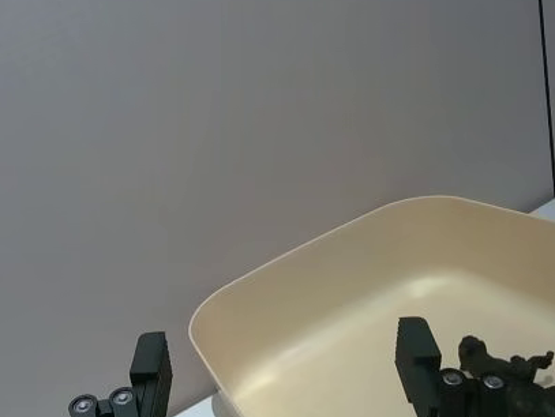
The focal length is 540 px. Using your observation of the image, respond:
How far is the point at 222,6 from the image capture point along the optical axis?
349 mm

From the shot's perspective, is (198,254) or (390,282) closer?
(198,254)

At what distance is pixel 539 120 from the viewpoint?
1.766 feet

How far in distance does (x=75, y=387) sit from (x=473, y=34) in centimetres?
42.1

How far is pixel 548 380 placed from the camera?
0.33m

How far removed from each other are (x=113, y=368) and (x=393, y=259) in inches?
9.56

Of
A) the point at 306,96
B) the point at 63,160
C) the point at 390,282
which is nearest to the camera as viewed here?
the point at 63,160

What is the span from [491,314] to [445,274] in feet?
0.19

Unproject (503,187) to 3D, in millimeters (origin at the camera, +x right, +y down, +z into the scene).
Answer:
(220, -20, 533)

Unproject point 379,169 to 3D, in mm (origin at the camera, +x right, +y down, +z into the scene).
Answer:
(83, -31, 448)

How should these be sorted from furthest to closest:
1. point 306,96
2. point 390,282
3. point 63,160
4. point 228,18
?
1. point 390,282
2. point 306,96
3. point 228,18
4. point 63,160

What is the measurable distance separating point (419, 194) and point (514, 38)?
164 mm

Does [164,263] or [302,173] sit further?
[302,173]

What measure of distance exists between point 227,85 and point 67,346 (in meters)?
0.20

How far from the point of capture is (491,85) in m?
0.49

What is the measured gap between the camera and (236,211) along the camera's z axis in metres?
0.39

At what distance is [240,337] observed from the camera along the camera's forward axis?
393 millimetres

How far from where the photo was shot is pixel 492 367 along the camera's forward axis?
32.8 centimetres

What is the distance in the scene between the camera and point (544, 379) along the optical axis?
1.098 feet

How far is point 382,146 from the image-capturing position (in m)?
0.44

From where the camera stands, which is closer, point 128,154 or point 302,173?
point 128,154

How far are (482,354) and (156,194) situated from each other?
234mm

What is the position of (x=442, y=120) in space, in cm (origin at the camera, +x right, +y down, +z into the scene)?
(14.1, -7.5, 47.1)
